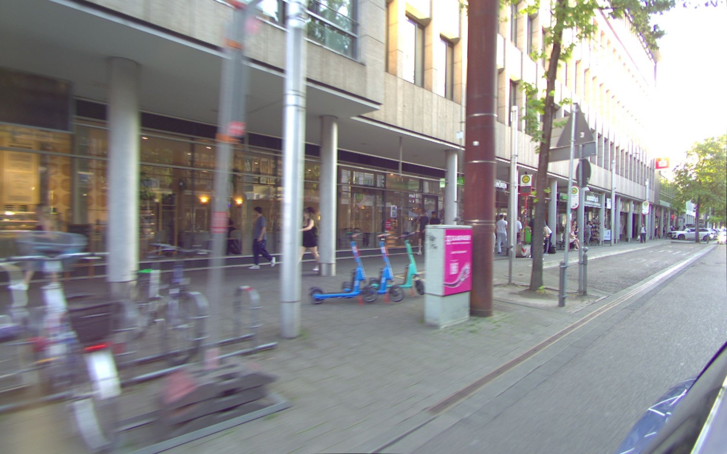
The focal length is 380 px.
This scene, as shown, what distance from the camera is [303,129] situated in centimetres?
473

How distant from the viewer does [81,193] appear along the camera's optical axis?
918 cm

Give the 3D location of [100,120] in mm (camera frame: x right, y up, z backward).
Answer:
(-4079, 1559, -5930)

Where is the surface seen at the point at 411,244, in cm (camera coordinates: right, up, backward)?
(104, -41, -740)

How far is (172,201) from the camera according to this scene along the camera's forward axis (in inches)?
526

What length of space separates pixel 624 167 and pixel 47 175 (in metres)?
36.7

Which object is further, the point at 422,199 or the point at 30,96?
the point at 422,199

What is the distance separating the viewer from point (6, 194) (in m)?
10.5

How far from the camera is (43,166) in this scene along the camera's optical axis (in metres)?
11.2

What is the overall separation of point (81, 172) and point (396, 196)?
1554 cm

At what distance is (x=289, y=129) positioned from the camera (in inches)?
182

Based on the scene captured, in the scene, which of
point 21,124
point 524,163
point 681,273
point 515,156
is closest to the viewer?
point 21,124

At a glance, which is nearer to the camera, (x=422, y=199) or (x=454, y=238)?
(x=454, y=238)

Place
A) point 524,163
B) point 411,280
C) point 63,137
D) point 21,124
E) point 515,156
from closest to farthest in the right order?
point 21,124, point 411,280, point 63,137, point 515,156, point 524,163

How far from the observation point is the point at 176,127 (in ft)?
31.9

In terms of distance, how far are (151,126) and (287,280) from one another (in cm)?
509

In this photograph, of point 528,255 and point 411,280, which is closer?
point 411,280

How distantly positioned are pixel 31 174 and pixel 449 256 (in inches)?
480

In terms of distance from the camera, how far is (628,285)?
9.53 meters

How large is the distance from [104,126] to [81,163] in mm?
4301

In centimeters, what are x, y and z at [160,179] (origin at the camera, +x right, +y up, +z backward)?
(-705, 148, -1340)

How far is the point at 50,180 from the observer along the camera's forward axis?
37.1 ft

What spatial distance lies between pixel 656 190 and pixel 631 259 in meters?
31.8
